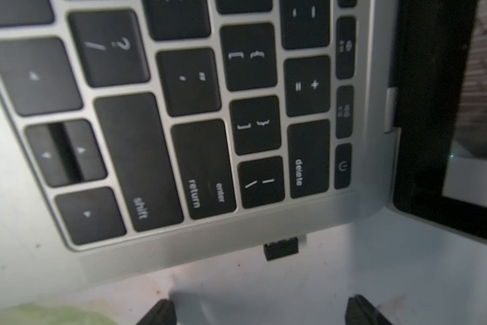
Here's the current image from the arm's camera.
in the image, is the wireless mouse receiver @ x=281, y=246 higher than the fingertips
yes

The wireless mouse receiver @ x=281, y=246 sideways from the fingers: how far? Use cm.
1.1 cm right

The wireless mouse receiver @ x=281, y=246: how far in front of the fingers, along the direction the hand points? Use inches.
roughly 0.5 in

